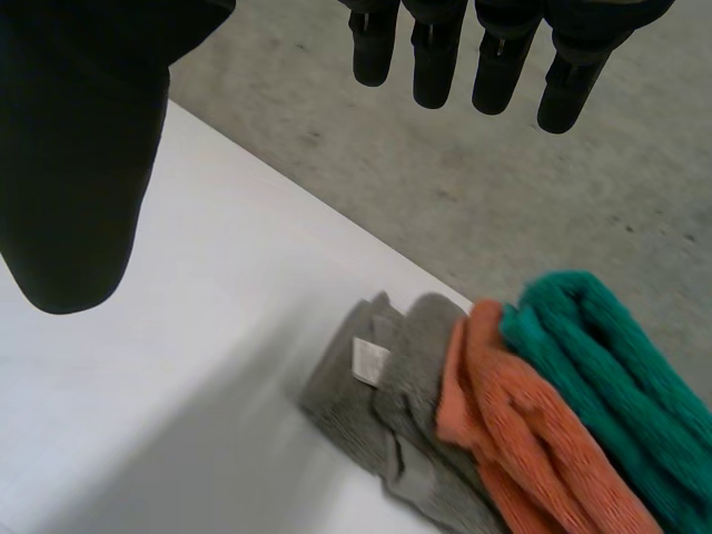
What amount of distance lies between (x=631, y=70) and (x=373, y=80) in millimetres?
539

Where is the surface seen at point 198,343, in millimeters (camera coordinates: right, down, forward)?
(-98, 51, 278)

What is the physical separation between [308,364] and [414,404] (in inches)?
3.56

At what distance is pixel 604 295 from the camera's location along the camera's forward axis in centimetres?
23.4

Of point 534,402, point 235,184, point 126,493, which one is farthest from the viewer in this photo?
point 235,184

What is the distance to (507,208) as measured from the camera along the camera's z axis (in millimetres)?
607

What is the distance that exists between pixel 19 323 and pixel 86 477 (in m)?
0.092

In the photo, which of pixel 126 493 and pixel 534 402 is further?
pixel 534 402

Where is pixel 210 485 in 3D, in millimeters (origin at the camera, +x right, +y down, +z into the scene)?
(-68, 106, 208)

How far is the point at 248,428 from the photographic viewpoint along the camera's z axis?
0.804 ft

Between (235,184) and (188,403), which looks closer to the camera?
(188,403)

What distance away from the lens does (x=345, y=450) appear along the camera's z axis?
267 millimetres

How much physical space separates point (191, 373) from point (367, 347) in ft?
0.442

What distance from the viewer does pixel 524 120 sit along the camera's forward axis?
0.567 m

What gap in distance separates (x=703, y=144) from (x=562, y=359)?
1.560 feet

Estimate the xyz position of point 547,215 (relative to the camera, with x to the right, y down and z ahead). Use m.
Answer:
(0.268, -0.066, 0.598)

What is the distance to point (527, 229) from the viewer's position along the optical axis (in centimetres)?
61.1

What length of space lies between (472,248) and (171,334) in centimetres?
46.8

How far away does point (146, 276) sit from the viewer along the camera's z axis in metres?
0.302

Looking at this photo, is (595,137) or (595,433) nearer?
(595,433)

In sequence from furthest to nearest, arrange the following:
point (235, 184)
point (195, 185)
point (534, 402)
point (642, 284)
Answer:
point (642, 284) > point (235, 184) > point (195, 185) > point (534, 402)

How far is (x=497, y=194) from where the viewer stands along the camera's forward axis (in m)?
0.604

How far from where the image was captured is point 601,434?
232 mm
